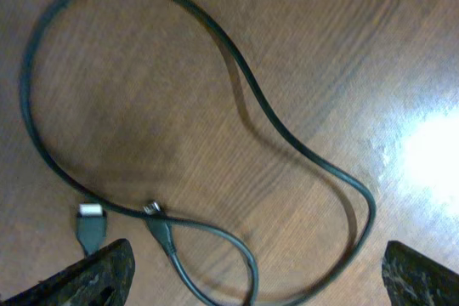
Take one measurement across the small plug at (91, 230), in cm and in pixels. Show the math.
Real size ≈ 2.2 cm
Edges: (76, 230), (105, 230)
Apparent size = 105 - 76 = 29 px
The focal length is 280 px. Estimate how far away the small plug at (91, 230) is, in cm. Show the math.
Distance = focal length × real size / apparent size = 280 × 2.2 / 29 = 21.2 cm
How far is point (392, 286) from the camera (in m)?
0.088
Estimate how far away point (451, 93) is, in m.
0.210
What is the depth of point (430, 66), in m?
0.207
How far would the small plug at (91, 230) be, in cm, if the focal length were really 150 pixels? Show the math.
Distance = focal length × real size / apparent size = 150 × 2.2 / 29 = 11.4 cm
